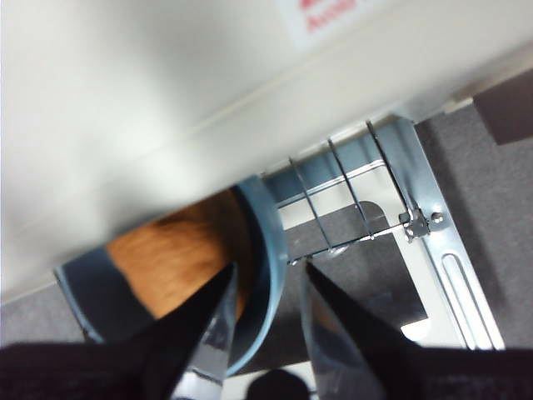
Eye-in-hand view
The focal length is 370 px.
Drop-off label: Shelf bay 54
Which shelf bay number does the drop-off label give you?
The label gives shelf bay 54.
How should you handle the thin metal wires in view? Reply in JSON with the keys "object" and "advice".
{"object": "thin metal wires", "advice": "Move slowly around them and avoid pressing hard, so they don't bend or snag your fingers."}
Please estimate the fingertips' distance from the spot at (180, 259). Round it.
0.05 metres
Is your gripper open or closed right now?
Your gripper is open, with a gap between its two fingers.
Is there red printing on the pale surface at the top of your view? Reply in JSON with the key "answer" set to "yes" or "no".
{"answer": "yes"}
